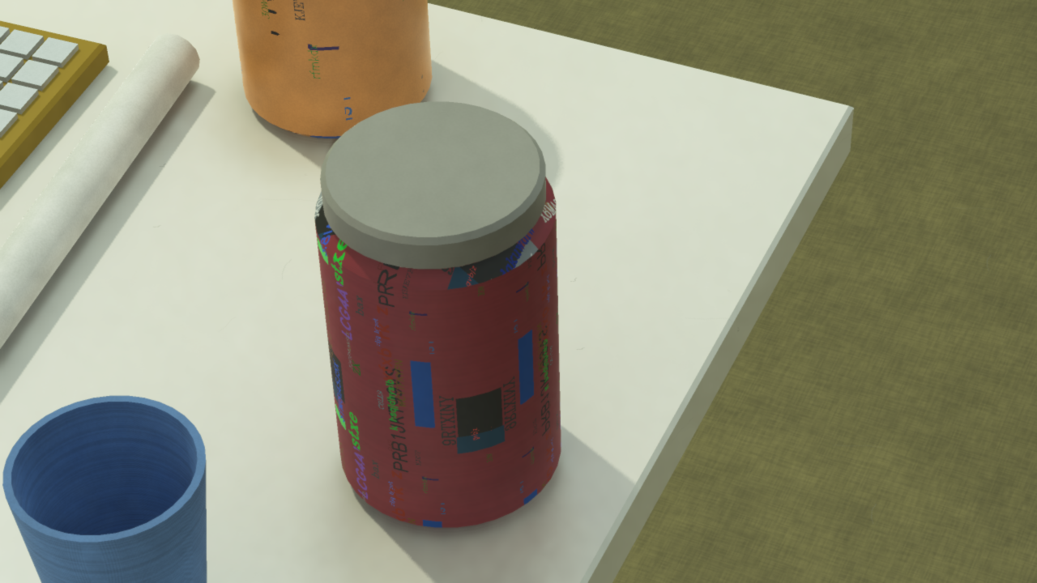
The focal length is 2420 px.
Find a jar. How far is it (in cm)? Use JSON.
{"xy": [441, 312], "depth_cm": 85.6}
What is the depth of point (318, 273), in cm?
105.3
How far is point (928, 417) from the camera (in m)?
1.907
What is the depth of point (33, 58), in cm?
114.9
